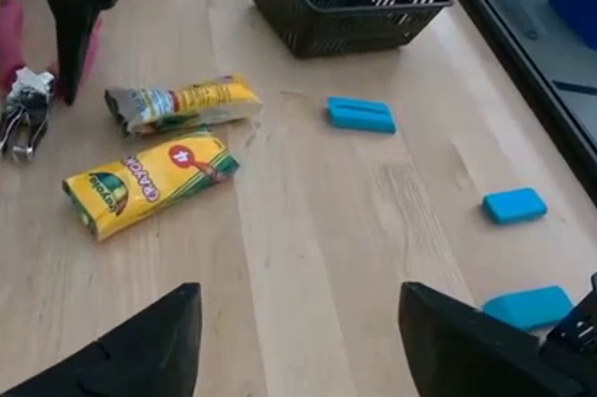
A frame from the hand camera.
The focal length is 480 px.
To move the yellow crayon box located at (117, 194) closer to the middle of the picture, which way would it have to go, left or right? right
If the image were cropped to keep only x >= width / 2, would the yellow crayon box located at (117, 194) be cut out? yes
